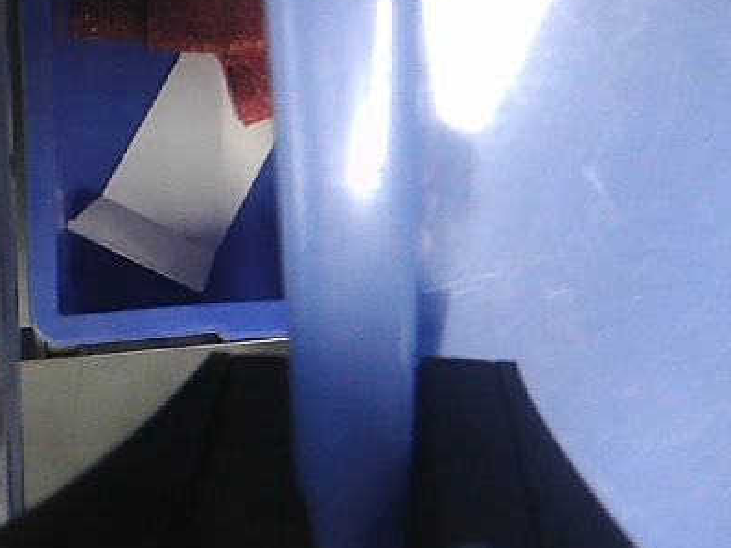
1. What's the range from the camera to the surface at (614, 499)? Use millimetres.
171 mm from the camera.
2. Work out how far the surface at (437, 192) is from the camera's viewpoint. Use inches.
Its depth is about 6 in.
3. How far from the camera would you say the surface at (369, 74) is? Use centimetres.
The depth is 8 cm.
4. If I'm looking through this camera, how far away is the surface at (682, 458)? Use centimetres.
Looks like 17 cm.
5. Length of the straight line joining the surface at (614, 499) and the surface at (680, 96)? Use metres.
Just about 0.07 m.
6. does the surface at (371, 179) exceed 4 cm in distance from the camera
yes
